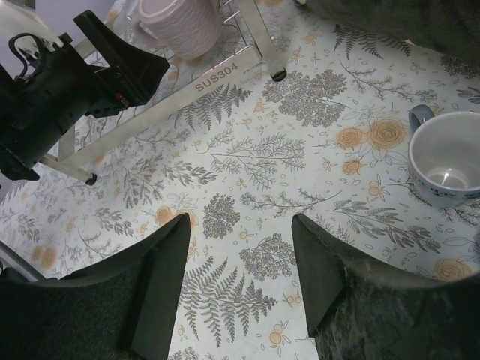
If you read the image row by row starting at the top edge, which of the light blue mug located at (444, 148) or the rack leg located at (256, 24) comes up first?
The rack leg
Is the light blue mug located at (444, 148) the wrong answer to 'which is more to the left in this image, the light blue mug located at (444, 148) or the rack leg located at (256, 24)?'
Yes
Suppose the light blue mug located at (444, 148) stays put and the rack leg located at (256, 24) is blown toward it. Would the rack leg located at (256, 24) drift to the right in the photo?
Yes
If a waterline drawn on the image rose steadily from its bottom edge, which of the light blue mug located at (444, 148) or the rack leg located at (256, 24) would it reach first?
The light blue mug
